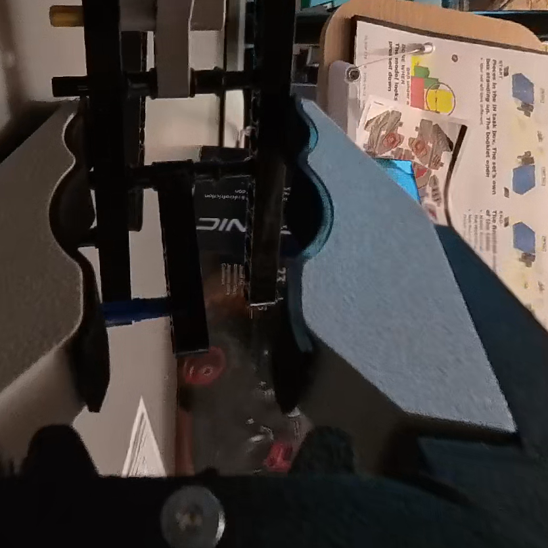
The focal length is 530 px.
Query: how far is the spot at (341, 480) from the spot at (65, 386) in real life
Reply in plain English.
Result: It's about 3.6 centimeters.
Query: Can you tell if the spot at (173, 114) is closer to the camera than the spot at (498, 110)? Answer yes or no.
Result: Yes.
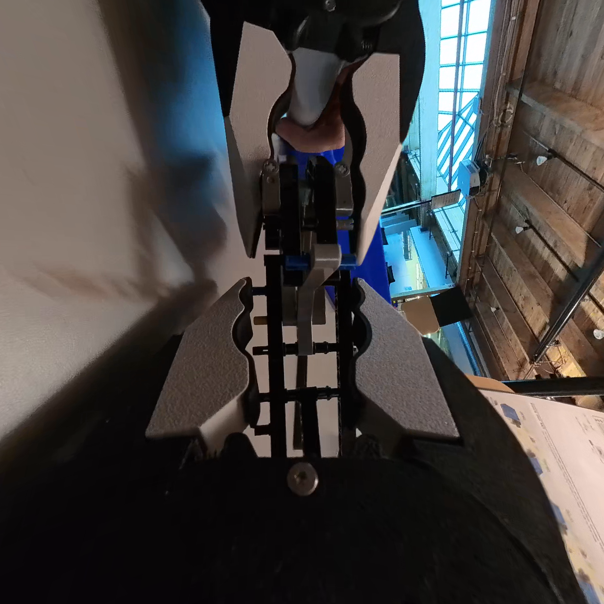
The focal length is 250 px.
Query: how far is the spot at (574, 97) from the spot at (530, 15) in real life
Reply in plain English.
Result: It's about 138.8 centimeters.
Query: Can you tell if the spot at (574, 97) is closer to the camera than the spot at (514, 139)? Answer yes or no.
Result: Yes.
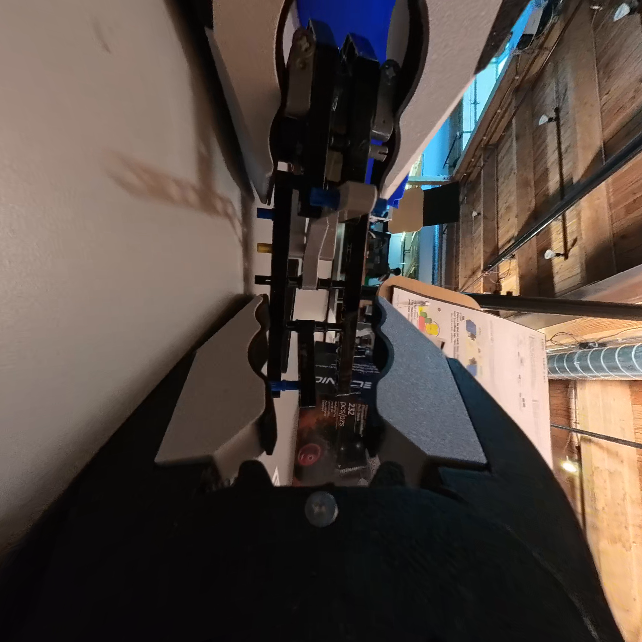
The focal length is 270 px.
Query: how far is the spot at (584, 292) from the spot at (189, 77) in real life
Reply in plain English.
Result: It's about 283.1 centimeters.
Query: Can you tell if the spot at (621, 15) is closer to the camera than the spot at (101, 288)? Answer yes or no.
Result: No.
